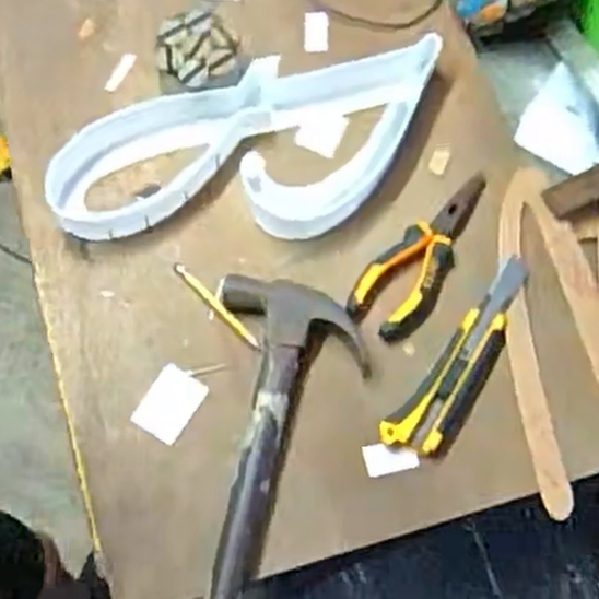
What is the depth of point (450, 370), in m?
0.648
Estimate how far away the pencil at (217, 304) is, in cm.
68.8
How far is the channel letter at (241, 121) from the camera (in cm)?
70.0
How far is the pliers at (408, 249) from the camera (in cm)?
68.9
